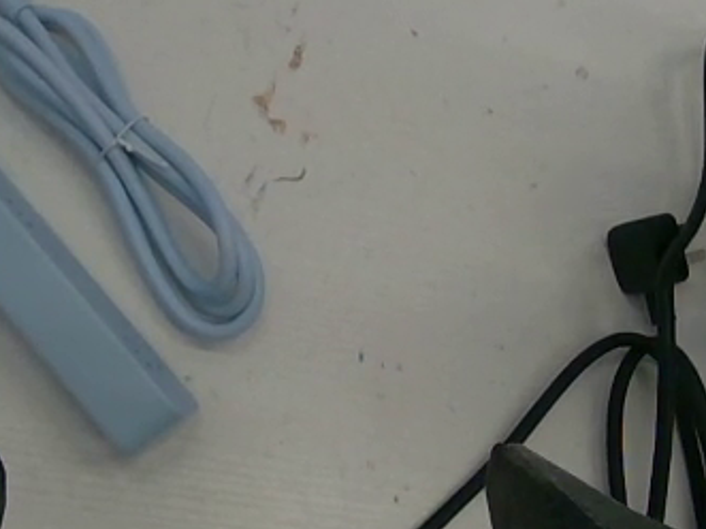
<question>Point to the light blue power strip. If something is missing from the image, reply none.</question>
<answer>[13, 265]</answer>
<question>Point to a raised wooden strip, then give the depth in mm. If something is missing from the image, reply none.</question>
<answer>none</answer>
